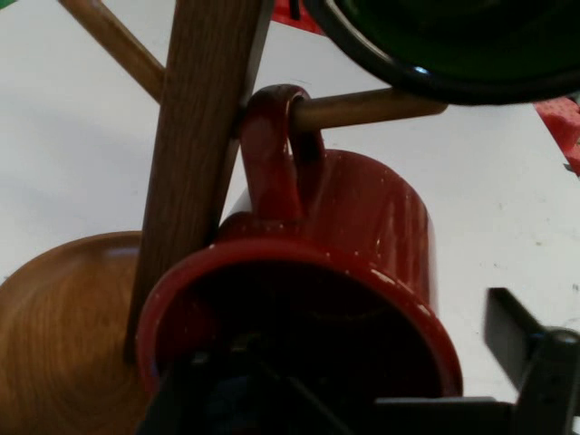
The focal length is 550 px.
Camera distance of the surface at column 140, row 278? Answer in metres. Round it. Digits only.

0.20

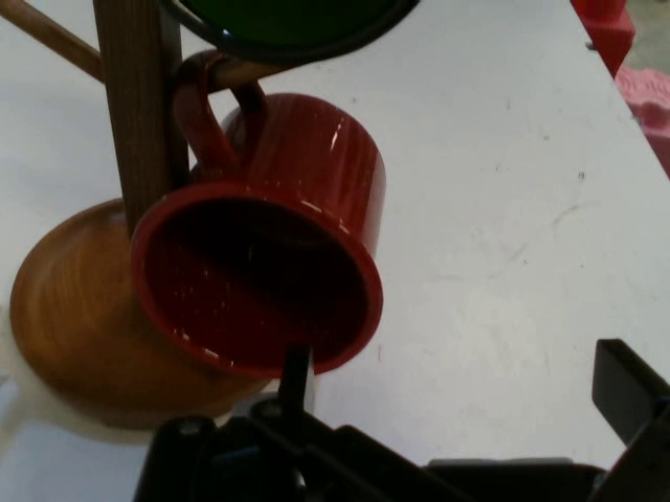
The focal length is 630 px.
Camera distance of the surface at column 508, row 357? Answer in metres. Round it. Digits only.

0.34

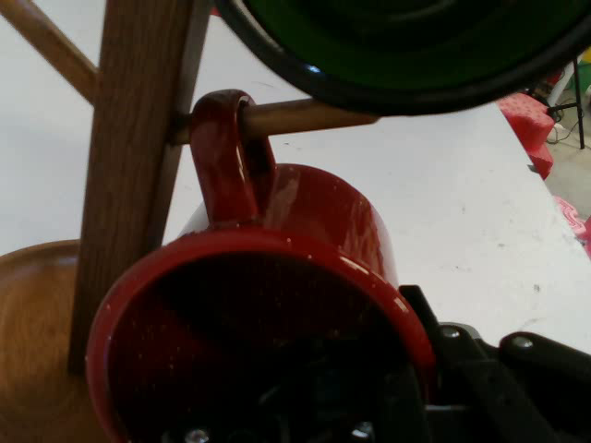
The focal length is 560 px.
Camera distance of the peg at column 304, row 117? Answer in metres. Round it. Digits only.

0.15

